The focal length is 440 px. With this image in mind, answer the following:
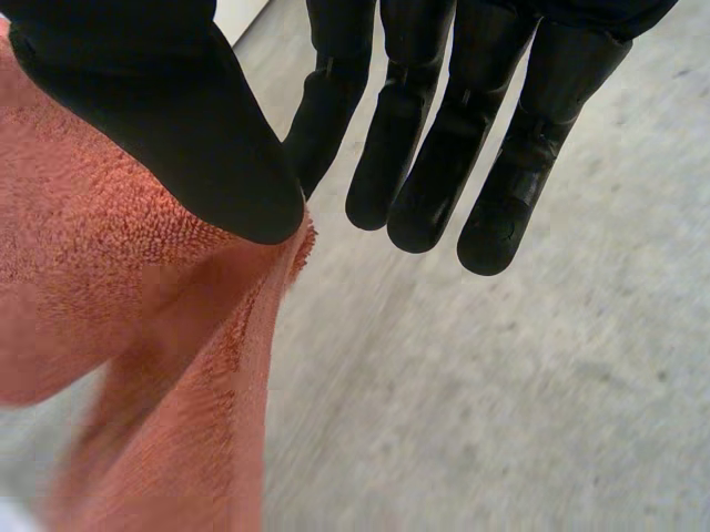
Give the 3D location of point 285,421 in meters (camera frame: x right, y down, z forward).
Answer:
(-0.092, 0.225, 0.616)

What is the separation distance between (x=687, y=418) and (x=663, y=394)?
0.033 m

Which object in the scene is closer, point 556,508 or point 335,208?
point 556,508

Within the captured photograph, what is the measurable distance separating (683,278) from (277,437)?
582mm

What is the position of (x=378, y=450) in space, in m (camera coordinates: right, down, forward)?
(0.036, 0.246, 0.570)

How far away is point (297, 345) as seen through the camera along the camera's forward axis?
65.7cm

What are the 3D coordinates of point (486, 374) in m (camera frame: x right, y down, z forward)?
(0.179, 0.148, 0.578)

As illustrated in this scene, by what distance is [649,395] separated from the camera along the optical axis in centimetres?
52.3

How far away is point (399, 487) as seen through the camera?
54.7 centimetres

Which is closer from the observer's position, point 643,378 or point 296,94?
point 643,378

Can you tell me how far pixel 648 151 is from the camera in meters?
0.640

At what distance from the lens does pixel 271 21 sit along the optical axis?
37.87 inches

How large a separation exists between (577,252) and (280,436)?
49.1 cm

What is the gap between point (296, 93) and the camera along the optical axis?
0.867m

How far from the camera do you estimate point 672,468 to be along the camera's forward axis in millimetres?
490

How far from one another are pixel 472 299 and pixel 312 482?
329mm

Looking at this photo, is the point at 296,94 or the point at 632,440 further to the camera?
the point at 296,94

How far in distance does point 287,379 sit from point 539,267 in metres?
0.395

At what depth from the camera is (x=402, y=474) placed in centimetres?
55.2

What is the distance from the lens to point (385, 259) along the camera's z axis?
676 mm

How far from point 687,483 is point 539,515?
16.4cm
